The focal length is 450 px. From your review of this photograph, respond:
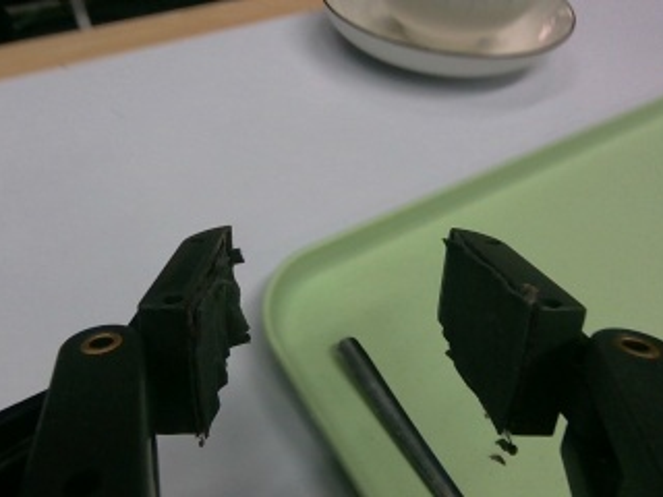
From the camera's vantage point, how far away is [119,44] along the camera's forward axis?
357 mm

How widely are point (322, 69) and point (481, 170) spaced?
0.136m

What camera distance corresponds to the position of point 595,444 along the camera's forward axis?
0.226 ft

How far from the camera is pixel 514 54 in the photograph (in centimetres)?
28.2

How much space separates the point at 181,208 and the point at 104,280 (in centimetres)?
5.1

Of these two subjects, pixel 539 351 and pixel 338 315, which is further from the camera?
pixel 338 315

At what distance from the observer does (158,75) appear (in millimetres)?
295

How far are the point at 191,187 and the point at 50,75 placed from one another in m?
0.154

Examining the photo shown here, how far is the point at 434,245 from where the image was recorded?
214 mm

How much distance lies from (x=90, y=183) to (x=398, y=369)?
17.7 cm

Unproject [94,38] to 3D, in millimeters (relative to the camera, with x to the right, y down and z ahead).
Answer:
(-199, -177, 361)

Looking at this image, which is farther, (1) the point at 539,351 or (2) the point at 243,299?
(2) the point at 243,299

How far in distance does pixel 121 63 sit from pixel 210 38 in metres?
0.070

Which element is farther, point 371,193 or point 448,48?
point 448,48

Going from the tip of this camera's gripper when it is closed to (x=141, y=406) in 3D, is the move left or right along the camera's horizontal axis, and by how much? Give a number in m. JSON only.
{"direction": "left", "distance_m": 0.026}

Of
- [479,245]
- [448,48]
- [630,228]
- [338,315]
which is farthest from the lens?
[448,48]

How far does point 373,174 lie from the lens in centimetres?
24.5

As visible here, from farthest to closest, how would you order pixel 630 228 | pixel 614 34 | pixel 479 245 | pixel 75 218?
pixel 614 34 → pixel 630 228 → pixel 75 218 → pixel 479 245

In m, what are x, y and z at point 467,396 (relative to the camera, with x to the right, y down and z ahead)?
(0.049, 0.054, 0.167)

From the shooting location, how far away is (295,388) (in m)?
0.164

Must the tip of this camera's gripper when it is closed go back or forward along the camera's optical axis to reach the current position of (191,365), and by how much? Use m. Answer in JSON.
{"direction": "back", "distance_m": 0.041}

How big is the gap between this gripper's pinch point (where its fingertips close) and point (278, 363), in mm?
70

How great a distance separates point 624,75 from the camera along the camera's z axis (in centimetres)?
34.3

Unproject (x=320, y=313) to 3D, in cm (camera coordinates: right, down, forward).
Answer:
(-0.5, 2.7, 18.4)

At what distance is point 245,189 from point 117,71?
15.1 cm

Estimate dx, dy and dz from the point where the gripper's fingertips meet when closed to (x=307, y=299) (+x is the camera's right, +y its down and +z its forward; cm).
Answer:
(-1.1, 1.4, 7.4)

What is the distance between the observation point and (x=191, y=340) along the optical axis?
72mm
